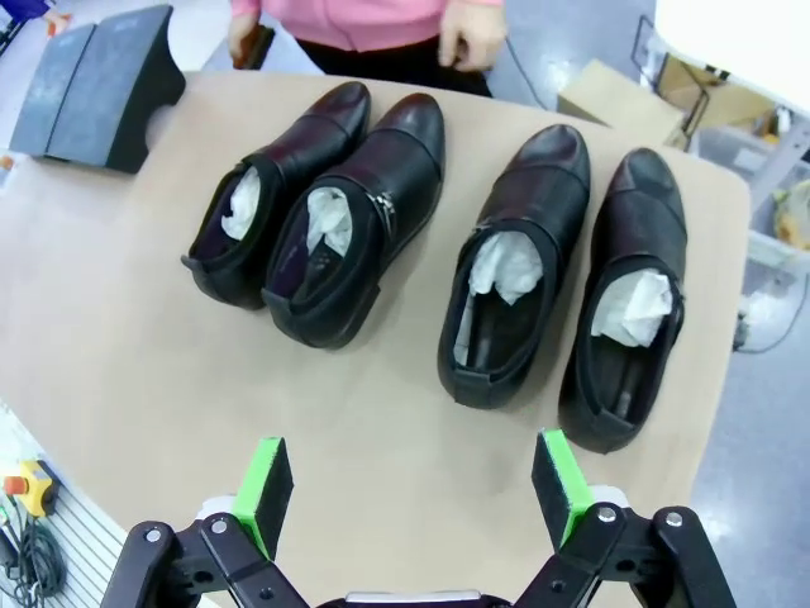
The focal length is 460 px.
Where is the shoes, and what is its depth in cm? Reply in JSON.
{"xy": [361, 215], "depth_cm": 34.4}
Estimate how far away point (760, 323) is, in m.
1.15
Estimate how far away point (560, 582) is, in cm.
7.1
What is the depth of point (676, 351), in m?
0.34
